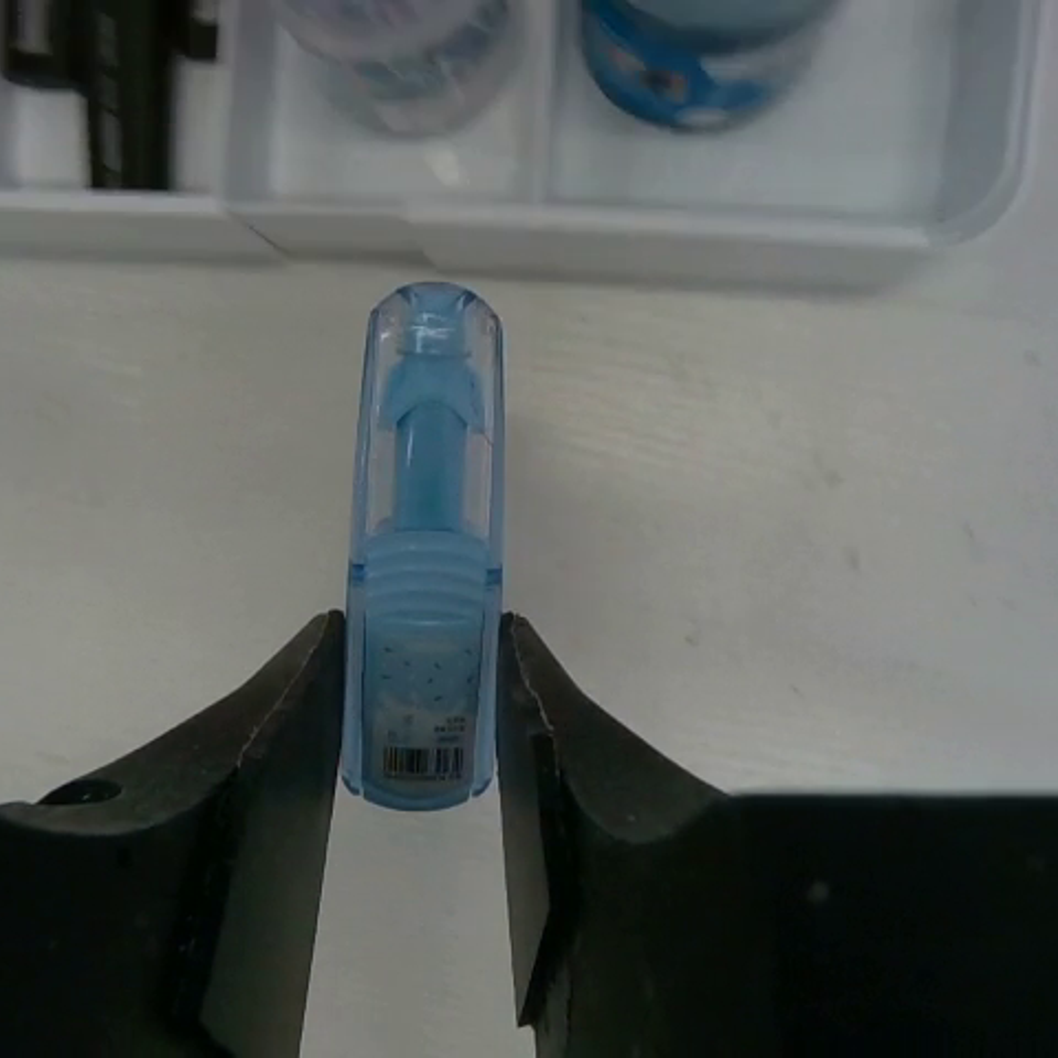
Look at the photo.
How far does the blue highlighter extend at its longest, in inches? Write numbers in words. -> three inches
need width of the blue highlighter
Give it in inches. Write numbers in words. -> one inch
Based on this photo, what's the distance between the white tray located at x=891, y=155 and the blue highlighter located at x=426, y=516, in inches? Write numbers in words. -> seven inches
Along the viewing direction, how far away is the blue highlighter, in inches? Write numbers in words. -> five inches
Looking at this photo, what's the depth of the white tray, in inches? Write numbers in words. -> nine inches
